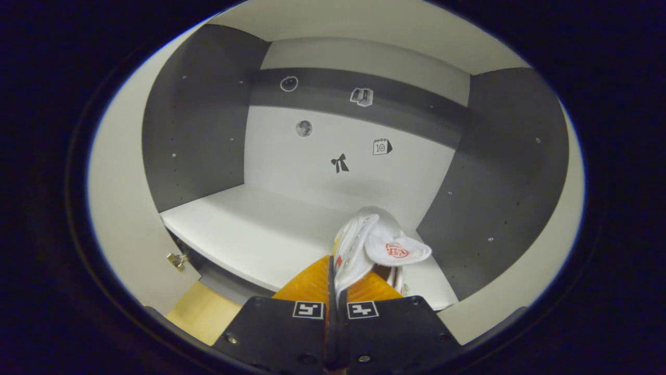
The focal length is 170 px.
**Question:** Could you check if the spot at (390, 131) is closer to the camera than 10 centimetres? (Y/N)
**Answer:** N

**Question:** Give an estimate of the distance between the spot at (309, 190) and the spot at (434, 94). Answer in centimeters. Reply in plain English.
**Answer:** I get 38 centimetres.

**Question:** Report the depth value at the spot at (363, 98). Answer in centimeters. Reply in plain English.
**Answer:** About 28 centimetres from the camera.

